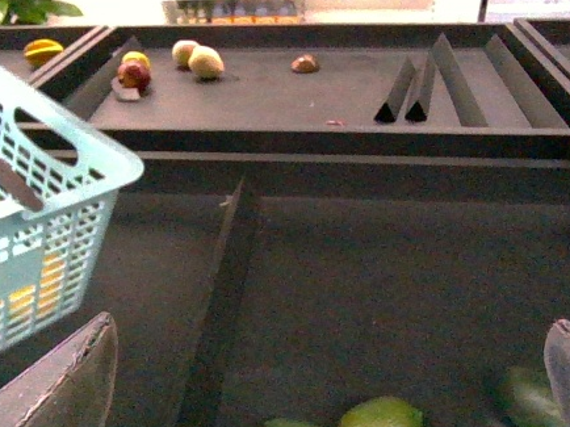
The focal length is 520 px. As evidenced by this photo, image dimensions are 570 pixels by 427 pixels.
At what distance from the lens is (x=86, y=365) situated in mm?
84

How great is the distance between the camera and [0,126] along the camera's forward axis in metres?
0.551

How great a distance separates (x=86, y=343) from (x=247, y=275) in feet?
2.151

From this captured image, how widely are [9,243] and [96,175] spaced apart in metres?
0.127

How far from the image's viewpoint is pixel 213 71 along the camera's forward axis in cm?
131.4

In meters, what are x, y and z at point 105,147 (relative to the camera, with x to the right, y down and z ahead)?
(-0.156, -0.057, 0.455)

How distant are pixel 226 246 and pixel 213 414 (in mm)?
214

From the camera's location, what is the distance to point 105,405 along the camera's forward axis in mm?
94

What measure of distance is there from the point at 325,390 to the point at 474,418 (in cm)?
15.6

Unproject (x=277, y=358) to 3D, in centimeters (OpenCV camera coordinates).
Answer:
(-0.9, 17.0, 61.2)

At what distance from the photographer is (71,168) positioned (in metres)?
0.492

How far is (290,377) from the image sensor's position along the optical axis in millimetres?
587

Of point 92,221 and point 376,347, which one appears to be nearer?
point 92,221

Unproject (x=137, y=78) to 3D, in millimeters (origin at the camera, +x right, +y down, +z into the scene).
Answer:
(-349, -319, 1238)

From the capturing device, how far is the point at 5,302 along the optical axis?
0.408m

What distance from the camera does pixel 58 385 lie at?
77 mm

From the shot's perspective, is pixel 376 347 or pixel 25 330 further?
pixel 376 347

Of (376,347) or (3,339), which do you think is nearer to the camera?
(3,339)

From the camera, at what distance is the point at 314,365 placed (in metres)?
0.602
